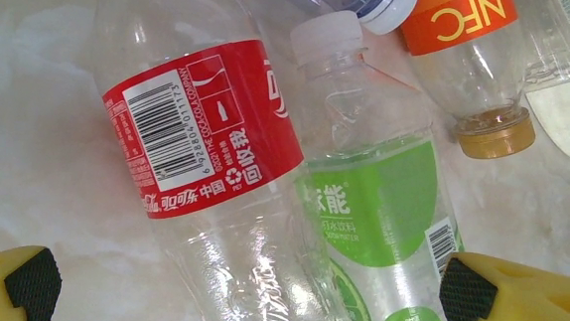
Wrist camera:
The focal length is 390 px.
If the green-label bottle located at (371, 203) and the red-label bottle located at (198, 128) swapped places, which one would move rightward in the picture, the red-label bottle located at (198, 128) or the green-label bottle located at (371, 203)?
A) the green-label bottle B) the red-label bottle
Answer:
B
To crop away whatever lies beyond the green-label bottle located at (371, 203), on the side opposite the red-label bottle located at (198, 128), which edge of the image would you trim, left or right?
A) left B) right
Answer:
B
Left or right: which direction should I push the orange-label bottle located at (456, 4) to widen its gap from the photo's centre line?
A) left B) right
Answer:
B
